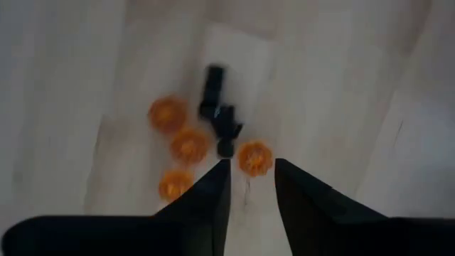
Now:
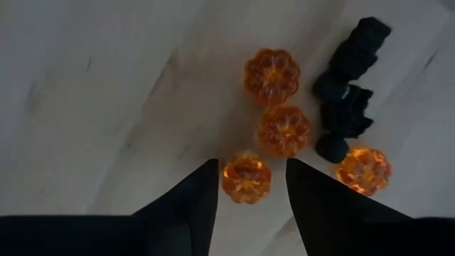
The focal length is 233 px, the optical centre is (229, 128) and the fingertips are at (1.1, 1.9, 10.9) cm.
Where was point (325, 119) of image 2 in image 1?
[216, 131]
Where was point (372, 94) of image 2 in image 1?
[235, 106]
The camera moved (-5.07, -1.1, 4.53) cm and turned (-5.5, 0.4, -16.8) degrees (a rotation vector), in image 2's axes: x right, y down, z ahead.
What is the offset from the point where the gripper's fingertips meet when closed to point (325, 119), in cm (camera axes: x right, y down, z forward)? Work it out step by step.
In image 1: (216, 131)
Lens distortion: small
With the camera's turn undone = (216, 131) rotated by (5.5, -0.4, 16.8) degrees = (217, 105)
Shift in x = 217 - 325 = -108 px
Pixels from centre = 217 - 229 = -12 px
Depth = (focal length · move right - pixels from centre · move ahead) / shift = (233 · (-5.07) - (-12) · 4.53) / (-108) = (-1181.31 - (-54.36)) / (-108) = -1126.95 / (-108) = 10.4 cm
Right of the camera = (x - centre x) · depth / focal length = (325 - 229) · 10.4 / 233 = 4.3 cm
Down from the camera = (y - centre y) · depth / focal length = (119 - 128) · 10.4 / 233 = -0.4 cm
Offset = (right, down, depth) - fingertips = (4.3, -0.4, 10.4) - (1.1, 1.9, 10.9) = (3.2, -2.3, -0.5) cm
Between the fingers? no
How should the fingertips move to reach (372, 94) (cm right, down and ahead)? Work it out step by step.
In image 1: (235, 106)
Lens distortion: small
With the camera's turn undone = (235, 106) rotated by (5.5, -0.4, 16.8) degrees = (243, 86)
Shift in x = 243 - 372 = -129 px
Pixels from centre = 243 - 229 = 14 px
Depth = (focal length · move right - pixels from centre · move ahead) / shift = (233 · (-5.07) - 14 · 4.53) / (-129) = (-1181.31 - 63.42) / (-129) = -1244.73 / (-129) = 9.6 cm
Right of the camera = (x - centre x) · depth / focal length = (372 - 229) · 9.6 / 233 = 5.9 cm
Down from the camera = (y - centre y) · depth / focal length = (94 - 128) · 9.6 / 233 = -1.4 cm
Offset = (right, down, depth) - fingertips = (5.9, -1.4, 9.6) - (1.1, 1.9, 10.9) = (4.8, -3.3, -1.3) cm
Between the fingers? no
